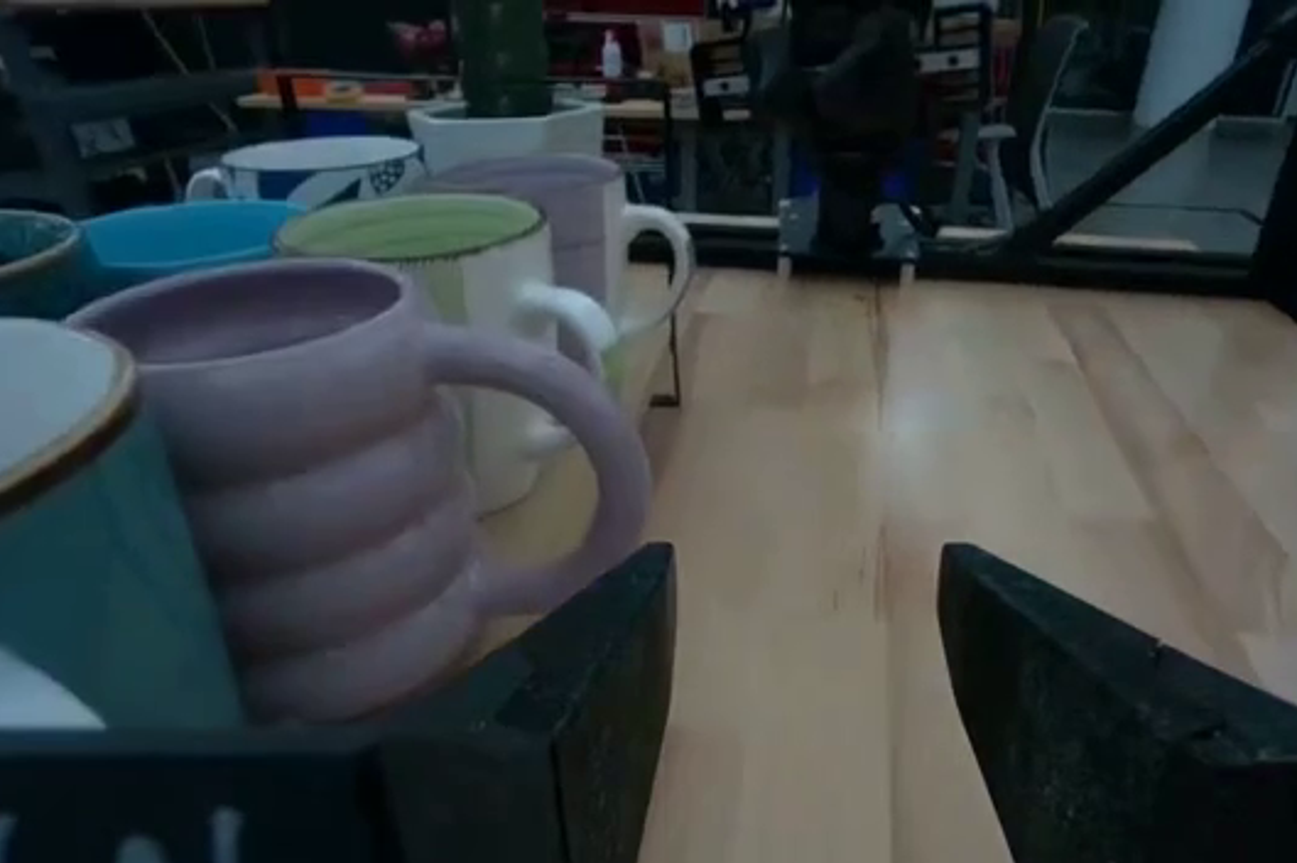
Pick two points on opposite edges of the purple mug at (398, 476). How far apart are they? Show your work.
Physical span ≈ 11.5 cm
Endpoints: (298, 260), (473, 635)
Span in pixels = √((473 − 298)² + (635 − 260)²) = 414 px
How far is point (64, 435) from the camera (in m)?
0.11
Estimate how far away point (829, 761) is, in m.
0.26
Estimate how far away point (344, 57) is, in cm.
363.4
